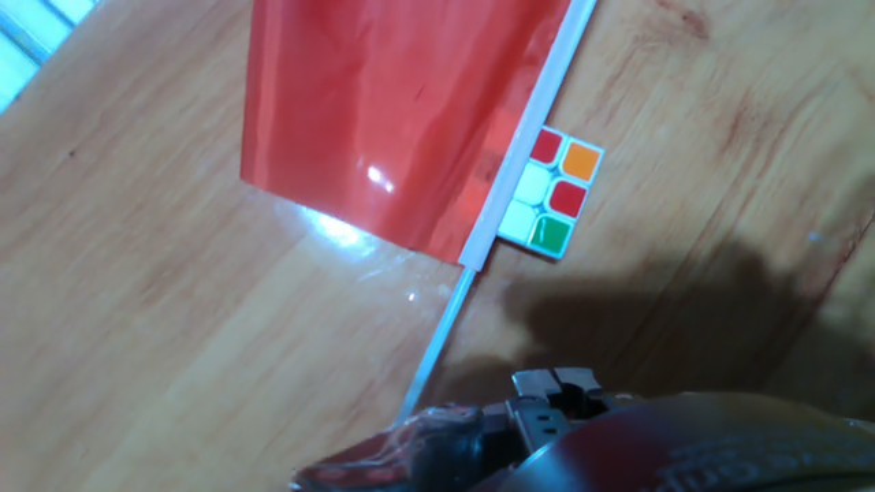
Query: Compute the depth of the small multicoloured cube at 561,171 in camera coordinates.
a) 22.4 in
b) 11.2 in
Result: b) 11.2 in
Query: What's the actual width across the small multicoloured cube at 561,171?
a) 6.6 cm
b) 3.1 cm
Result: b) 3.1 cm
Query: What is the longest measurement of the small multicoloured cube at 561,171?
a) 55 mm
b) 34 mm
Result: a) 55 mm
